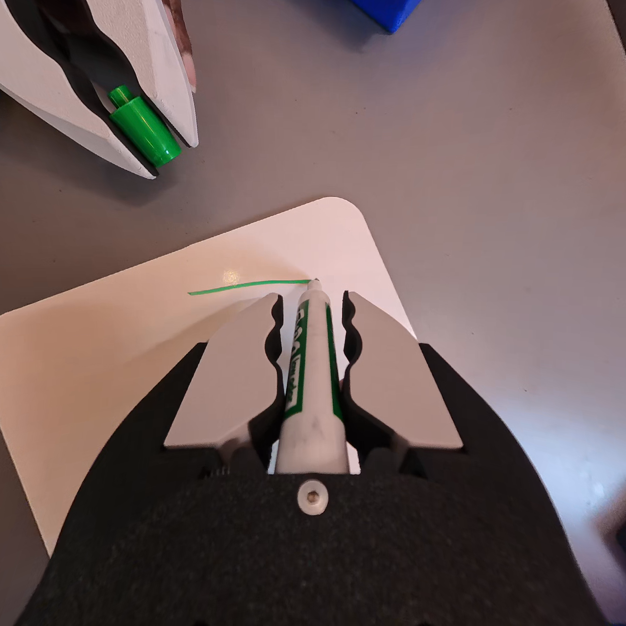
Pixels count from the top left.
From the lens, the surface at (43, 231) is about 151 millimetres away.
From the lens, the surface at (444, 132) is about 189 millimetres away.
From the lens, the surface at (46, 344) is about 145 millimetres away.
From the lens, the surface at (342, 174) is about 176 millimetres away.
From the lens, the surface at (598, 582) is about 171 millimetres away.
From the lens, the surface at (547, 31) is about 207 millimetres away.
